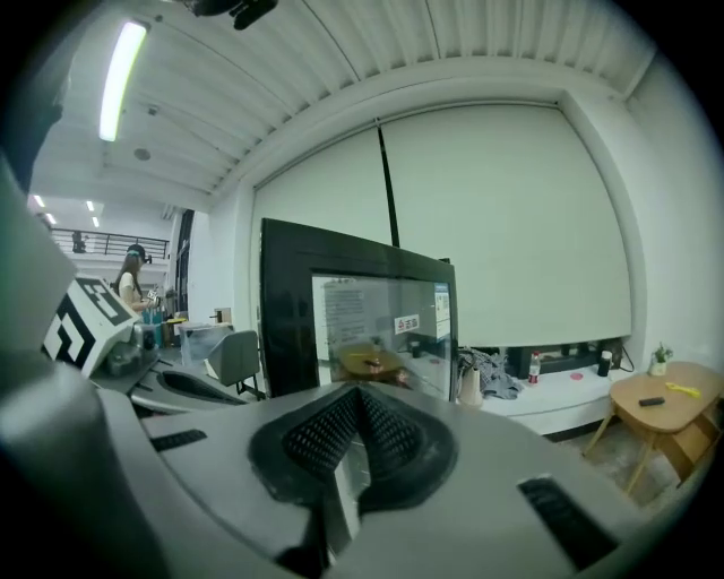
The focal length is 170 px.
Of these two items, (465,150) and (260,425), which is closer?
(260,425)

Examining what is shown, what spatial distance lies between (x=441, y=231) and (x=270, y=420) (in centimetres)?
119.2

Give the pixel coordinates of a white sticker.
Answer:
(408, 323)

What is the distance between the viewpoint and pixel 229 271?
1783 mm

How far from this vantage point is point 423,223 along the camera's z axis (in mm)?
1059

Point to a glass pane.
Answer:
[372, 329]

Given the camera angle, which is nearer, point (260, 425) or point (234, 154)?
point (260, 425)

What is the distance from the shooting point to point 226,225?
72.19 inches

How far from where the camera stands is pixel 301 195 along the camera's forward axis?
1.505 m

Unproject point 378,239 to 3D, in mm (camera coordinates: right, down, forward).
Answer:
(124, -391, 1190)

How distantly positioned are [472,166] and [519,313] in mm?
1008

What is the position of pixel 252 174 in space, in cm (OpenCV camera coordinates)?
(-132.8, -146.4, 164.7)

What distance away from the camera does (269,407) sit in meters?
0.064

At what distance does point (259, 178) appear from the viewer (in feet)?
5.619

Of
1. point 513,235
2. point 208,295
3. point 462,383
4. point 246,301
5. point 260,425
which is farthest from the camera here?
point 208,295

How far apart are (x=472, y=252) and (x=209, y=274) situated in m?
3.175

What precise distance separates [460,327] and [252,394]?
2.192 m

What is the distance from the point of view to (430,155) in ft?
3.308

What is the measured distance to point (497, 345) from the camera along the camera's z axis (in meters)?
0.863
